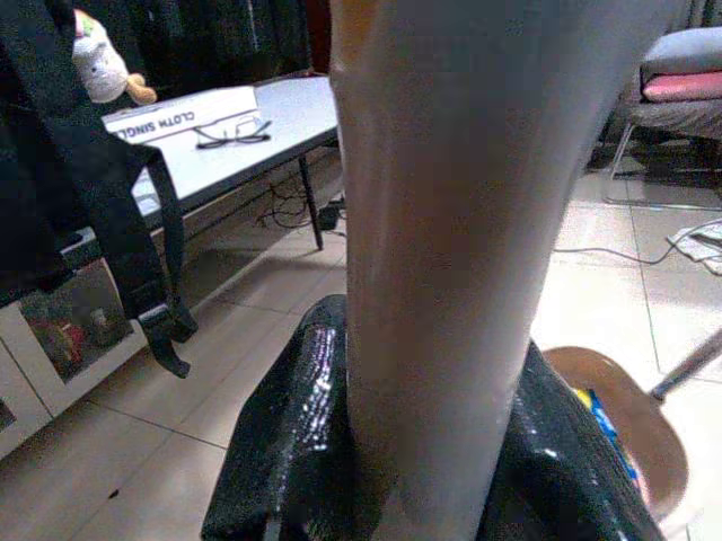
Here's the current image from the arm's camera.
> Determine whether pixel column 168, row 331 is positioned at a distance of less than 60 cm from the camera.
yep
> How far back from the lens is pixel column 190, row 117?
94.6 cm
> From where the camera stands, is pixel column 253, row 143 or pixel column 113, row 227 closer?
pixel column 113, row 227
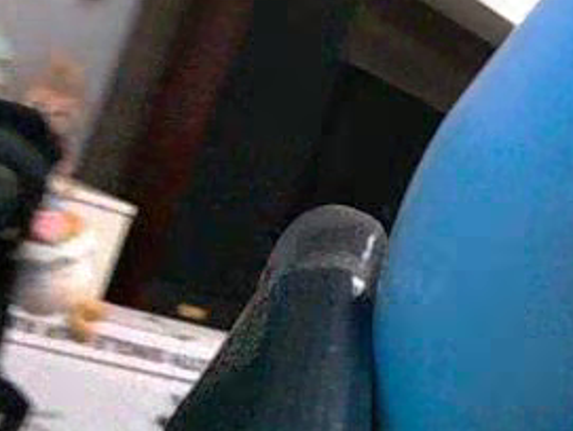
> Determine whether pixel column 404, row 271 is positioned at a distance of less than 13 cm from the camera.
yep
> How far back from the lens is pixel column 569, row 229?
5.9 cm
